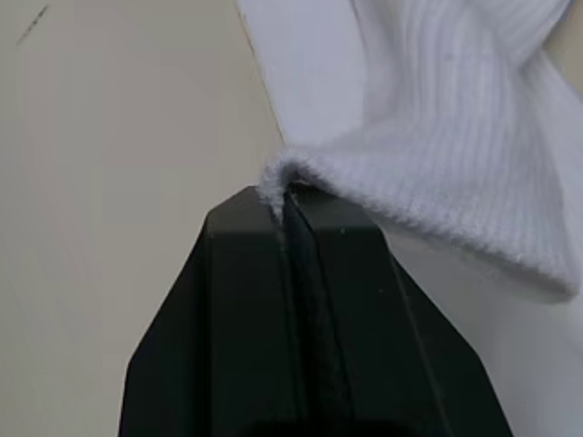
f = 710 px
Looking through the camera, the surface at [112, 257] is about 16.8 cm away.
Looking through the camera, the surface at [127, 419] is about 6.3 cm away.
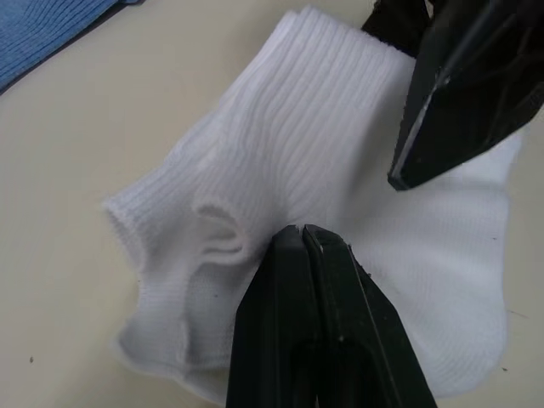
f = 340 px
Looking through the camera, the surface at [290, 44] is about 9.0 cm away.
Looking through the camera, the surface at [417, 183] is about 6.8 cm away.
